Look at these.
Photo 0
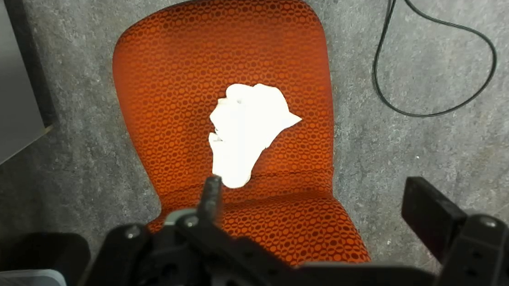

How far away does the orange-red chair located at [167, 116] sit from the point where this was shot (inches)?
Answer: 32.1 inches, roughly.
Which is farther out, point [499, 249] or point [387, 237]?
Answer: Point [387, 237] is further away.
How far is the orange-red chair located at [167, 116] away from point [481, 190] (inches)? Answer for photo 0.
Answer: Around 54.1 inches, point to point.
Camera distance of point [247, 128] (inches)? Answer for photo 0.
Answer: The camera is 30.0 inches from point [247, 128].
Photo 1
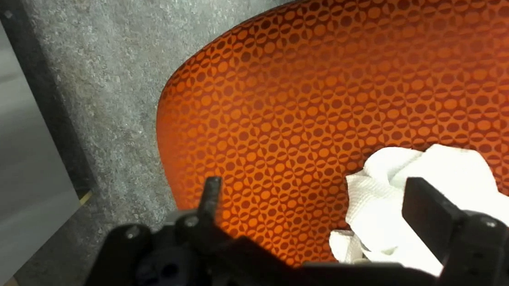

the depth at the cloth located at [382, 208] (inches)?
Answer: I'd say 14.3 inches.
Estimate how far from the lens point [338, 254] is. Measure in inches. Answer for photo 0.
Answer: Looks like 23.8 inches.
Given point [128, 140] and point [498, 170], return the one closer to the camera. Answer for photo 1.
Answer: That would be point [498, 170].
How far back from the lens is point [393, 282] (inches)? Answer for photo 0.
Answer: Estimated at 3.5 inches.
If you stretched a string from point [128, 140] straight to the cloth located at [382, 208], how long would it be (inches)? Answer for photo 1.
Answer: Roughly 35.7 inches in a straight line.
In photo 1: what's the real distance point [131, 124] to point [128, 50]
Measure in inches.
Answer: Just about 9.1 inches.
